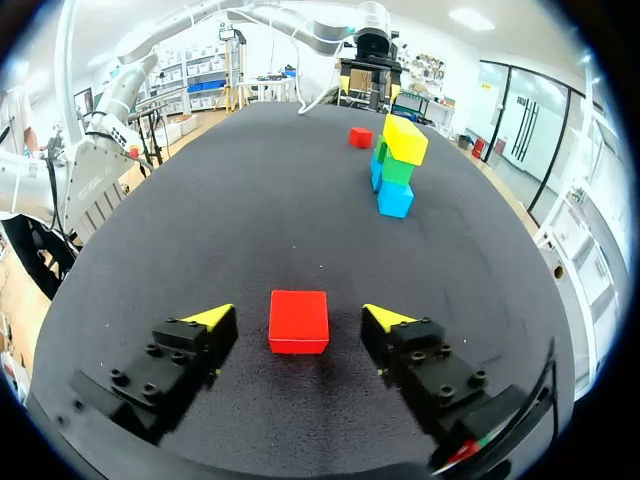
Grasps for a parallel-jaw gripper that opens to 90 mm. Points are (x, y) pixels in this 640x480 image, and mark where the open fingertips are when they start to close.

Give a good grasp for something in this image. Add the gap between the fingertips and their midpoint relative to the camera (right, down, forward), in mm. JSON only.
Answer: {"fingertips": [[256, 327], [338, 328]], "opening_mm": 50, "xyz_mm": [-5, 59, 119]}

